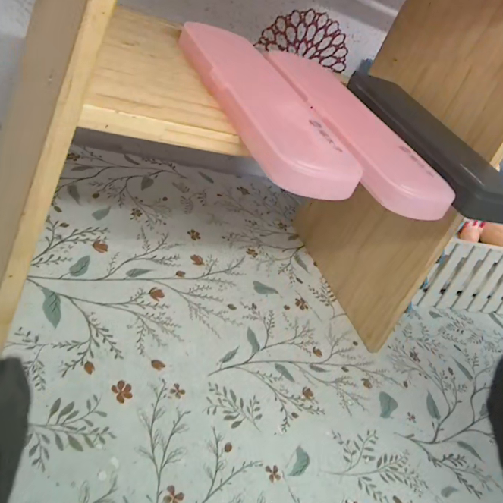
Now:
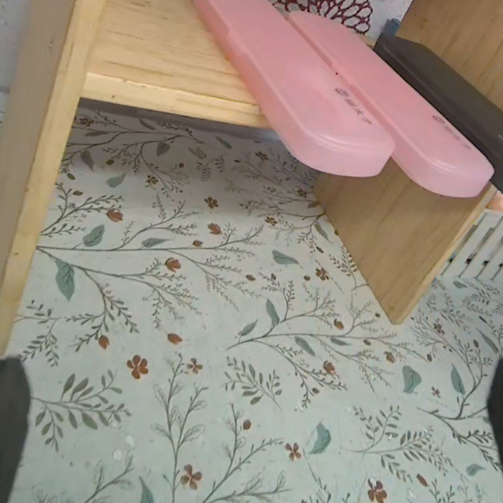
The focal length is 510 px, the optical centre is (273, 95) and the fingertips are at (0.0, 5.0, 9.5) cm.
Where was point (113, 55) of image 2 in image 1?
[105, 89]
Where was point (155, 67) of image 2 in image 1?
[144, 100]
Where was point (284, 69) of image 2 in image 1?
[263, 102]
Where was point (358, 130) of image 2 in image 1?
[330, 157]
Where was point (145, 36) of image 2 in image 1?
[134, 72]
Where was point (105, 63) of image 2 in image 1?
[99, 96]
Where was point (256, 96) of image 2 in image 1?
[236, 127]
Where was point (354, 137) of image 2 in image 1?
[326, 164]
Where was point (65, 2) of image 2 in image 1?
[65, 42]
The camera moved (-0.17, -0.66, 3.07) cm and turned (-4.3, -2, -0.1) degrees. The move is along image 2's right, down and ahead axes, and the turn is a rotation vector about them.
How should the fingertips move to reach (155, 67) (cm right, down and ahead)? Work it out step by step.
Match in image 1: (144, 100)
Lens distortion: small
Corrected for the turn = (144, 100) rotated by (4.3, 2, 0.1) degrees = (163, 62)
Shift in x = 163 - 155 = 8 px, too small to triangulate
Depth by eye ≈ 30.4 cm
Right of the camera = (x - centre x) * depth / focal length = (155 - 273) * 30.4 / 510 = -7.0 cm
Down from the camera = (y - centre y) * depth / focal length = (67 - 95) * 30.4 / 510 = -1.7 cm
From the fingertips = (right, down, depth) - fingertips = (-7.0, -1.7, 30.4) - (0.0, 5.0, 9.5) = (-7.0, -6.7, 20.9) cm
If I closed now, would that point be between the fingertips? no
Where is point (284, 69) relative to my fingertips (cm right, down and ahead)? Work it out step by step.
Match in image 1: (263, 102)
Lens distortion: small
Corrected for the turn = (263, 102) rotated by (4.3, 2, 0.1) degrees = (281, 64)
Shift in y = 64 - 69 = -5 px, too small to triangulate
Depth by eye ≈ 34.3 cm
Right of the camera = (x - centre x) * depth / focal length = (284 - 273) * 34.3 / 510 = 0.7 cm
Down from the camera = (y - centre y) * depth / focal length = (69 - 95) * 34.3 / 510 = -1.7 cm
From the fingertips = (right, down, depth) - fingertips = (0.7, -1.7, 34.3) - (0.0, 5.0, 9.5) = (0.7, -6.7, 24.8) cm
If I closed now, would that point be between the fingertips? no
